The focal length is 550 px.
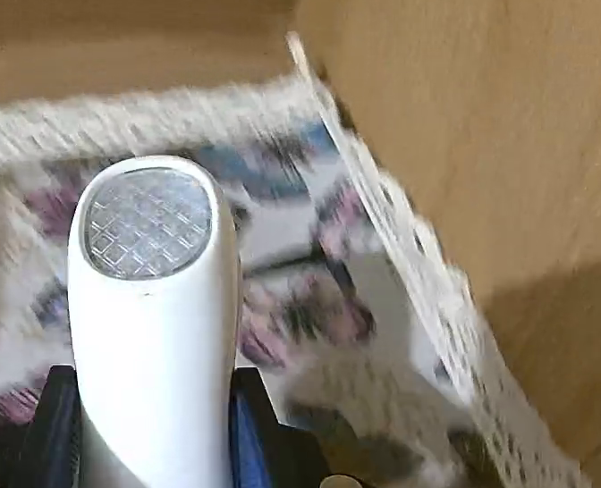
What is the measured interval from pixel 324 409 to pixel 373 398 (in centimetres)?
2.2

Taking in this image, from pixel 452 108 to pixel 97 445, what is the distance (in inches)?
7.25

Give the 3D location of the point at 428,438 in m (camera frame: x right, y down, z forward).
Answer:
(0.054, 0.075, 0.206)

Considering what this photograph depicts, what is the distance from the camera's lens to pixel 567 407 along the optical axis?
16.3 cm

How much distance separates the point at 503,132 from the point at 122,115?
0.226 m

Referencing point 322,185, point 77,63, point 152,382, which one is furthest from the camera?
point 77,63

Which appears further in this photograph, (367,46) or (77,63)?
(77,63)

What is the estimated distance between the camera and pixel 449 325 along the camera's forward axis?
0.228 meters

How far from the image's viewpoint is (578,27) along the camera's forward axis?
0.469 feet

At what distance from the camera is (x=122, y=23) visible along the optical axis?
14.15 inches

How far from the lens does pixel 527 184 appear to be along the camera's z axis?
0.179 metres

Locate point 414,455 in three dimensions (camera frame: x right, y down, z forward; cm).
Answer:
(4.7, 7.9, 19.9)

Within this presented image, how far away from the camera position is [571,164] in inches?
6.17

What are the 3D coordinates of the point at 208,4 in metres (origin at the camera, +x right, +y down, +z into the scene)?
(-0.059, -0.173, 0.370)

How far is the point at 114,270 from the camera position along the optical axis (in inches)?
3.86

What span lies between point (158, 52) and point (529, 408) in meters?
0.338

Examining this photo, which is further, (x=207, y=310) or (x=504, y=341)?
(x=504, y=341)

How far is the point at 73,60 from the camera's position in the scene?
0.365 meters

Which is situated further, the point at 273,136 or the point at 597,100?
the point at 273,136

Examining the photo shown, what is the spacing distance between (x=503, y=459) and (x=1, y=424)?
0.637 ft

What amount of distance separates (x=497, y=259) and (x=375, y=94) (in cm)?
12.1

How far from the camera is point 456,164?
8.64 inches

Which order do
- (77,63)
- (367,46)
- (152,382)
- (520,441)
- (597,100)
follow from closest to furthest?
1. (152,382)
2. (597,100)
3. (520,441)
4. (367,46)
5. (77,63)
